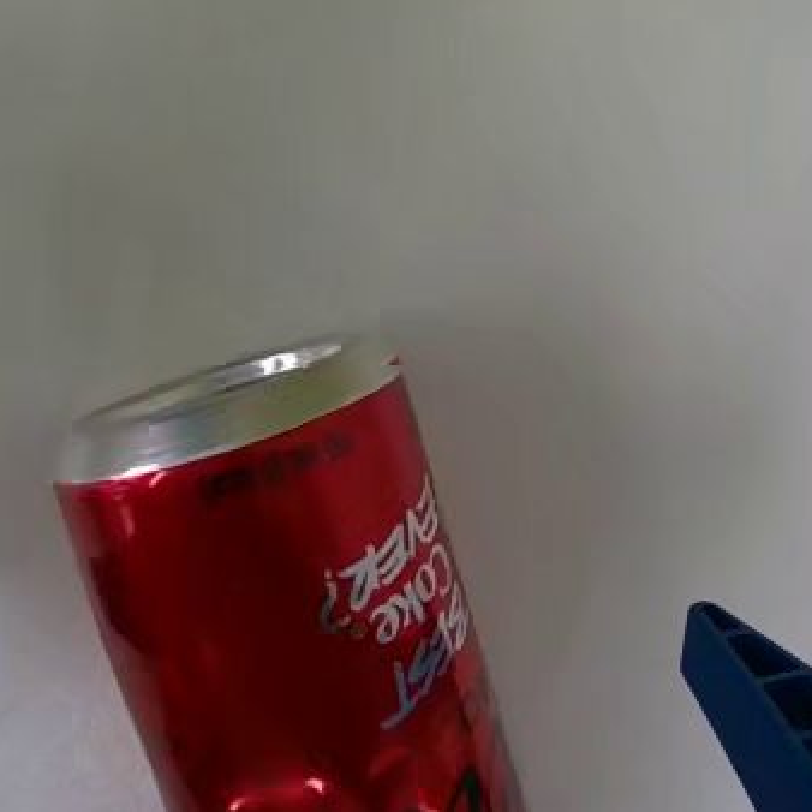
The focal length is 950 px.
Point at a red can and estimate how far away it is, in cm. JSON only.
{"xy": [282, 601], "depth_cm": 11.6}
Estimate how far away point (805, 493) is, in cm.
18.6
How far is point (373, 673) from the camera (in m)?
0.120
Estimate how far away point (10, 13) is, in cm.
15.5
